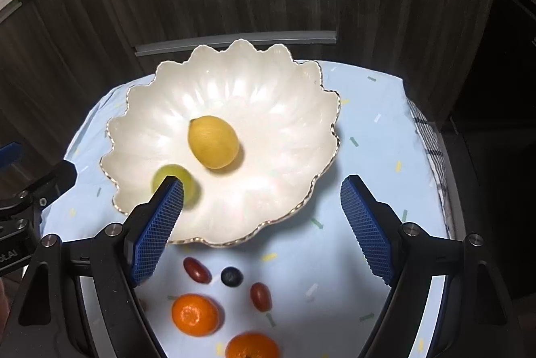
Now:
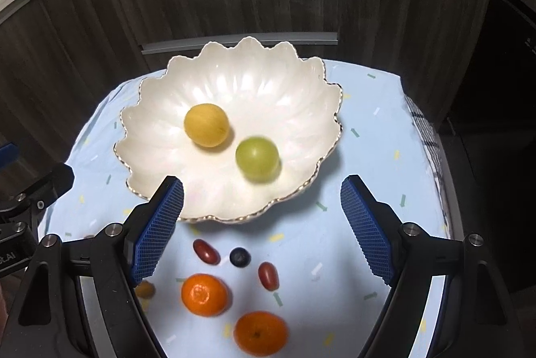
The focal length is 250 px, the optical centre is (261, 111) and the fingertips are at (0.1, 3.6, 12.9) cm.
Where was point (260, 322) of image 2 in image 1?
[250, 346]
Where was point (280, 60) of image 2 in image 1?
[274, 63]
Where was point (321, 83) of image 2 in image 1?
[317, 90]
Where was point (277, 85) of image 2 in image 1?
[271, 90]
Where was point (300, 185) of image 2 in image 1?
[292, 207]
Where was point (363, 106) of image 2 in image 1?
[363, 112]
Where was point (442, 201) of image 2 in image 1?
[446, 214]
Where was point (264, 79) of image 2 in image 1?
[257, 84]
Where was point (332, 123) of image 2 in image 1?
[329, 135]
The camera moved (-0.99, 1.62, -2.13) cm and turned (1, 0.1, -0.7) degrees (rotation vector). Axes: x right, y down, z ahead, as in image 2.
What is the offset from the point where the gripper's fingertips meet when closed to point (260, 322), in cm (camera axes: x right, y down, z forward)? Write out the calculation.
Match in image 1: (250, 346)
Lens distortion: too large to triangulate
Depth by eye ≈ 15.4 cm
Right of the camera ≈ -0.1 cm
Down from the camera ≈ 17.8 cm
From the fingertips = (right, down, depth) - fingertips = (-0.1, 17.8, 15.4) - (0.1, 3.6, 12.9) = (-0.2, 14.2, 2.5) cm
Between the fingers? no
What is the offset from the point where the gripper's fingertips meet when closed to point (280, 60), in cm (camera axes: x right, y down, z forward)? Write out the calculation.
Match in image 1: (274, 63)
Lens distortion: small
With the camera's turn undone = (274, 63) rotated by (-1, -0.1, 0.7) degrees = (274, 68)
Disparity in y = 68 - 60 = 8 px, too small to triangulate
Depth by eye ≈ 36.6 cm
Right of the camera ≈ 2.9 cm
Down from the camera ≈ -7.6 cm
From the fingertips = (right, down, depth) - fingertips = (2.9, -7.6, 36.6) - (0.1, 3.6, 12.9) = (2.8, -11.2, 23.7) cm
Between the fingers? no
